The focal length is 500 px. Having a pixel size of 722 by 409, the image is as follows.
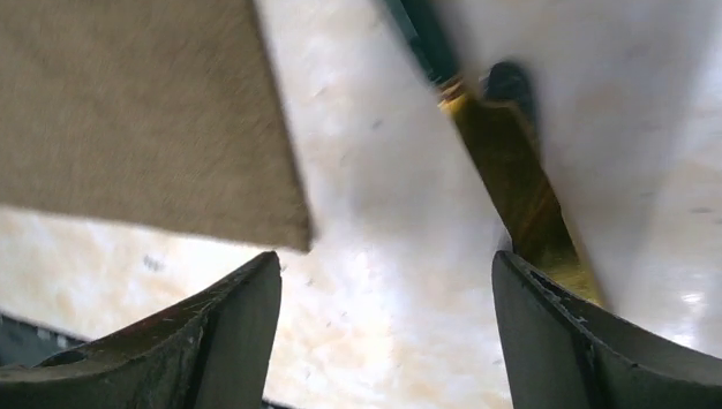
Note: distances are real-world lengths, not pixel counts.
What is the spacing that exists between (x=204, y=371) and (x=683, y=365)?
0.249ft

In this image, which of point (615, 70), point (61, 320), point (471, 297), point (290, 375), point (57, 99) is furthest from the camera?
point (61, 320)

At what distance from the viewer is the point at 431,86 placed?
128 mm

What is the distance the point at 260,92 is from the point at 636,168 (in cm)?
10.6

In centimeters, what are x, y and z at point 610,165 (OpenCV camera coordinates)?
(6.1, -1.0, 11.7)

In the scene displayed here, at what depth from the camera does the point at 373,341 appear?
0.20 m

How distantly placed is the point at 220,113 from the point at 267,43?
0.03 meters

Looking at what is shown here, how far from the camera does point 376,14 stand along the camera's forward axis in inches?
4.87

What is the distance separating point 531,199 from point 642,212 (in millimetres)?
28

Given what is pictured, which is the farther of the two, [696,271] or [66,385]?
[696,271]

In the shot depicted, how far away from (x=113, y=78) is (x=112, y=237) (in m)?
0.09

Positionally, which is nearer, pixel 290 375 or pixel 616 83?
pixel 616 83

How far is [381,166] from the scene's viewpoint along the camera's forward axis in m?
0.15

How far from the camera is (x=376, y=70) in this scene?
5.20 inches

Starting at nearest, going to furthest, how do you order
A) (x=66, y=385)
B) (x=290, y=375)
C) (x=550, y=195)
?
(x=66, y=385)
(x=550, y=195)
(x=290, y=375)

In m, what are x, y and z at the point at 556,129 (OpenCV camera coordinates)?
(0.048, -0.018, 0.119)

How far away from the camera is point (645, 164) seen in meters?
0.11

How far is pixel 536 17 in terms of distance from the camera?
10.8 cm

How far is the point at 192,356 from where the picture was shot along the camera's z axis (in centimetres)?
8.5

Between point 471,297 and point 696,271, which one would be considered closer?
point 696,271

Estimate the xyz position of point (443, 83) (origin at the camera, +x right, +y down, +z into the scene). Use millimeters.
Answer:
(21, -31, 125)

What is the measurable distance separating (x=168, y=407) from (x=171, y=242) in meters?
0.15

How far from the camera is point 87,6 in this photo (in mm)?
164
